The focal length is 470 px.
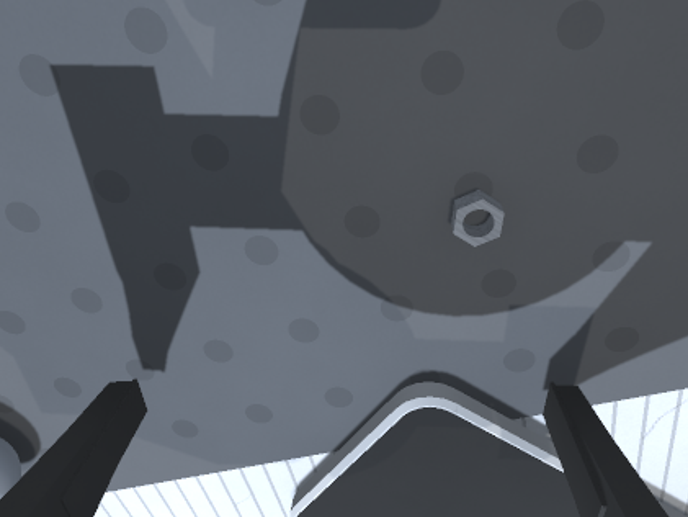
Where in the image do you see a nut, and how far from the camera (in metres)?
(482, 229), 0.099 metres

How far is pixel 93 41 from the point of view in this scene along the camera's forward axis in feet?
0.294

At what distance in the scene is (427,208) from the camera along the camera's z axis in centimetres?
10.0

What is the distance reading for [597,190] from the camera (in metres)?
0.094

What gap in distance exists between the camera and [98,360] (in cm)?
13.6

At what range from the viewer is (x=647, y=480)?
5.48 inches

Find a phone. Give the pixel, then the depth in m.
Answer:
(489, 516), 0.142 m

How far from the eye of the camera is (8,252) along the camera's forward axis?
0.119 meters

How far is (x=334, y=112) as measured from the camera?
3.60 inches

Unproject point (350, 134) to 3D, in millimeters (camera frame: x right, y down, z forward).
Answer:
(2, -25, 93)

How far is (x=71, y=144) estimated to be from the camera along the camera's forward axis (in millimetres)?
102

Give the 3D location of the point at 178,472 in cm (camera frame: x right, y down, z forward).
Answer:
(-5.2, 6.8, 16.0)
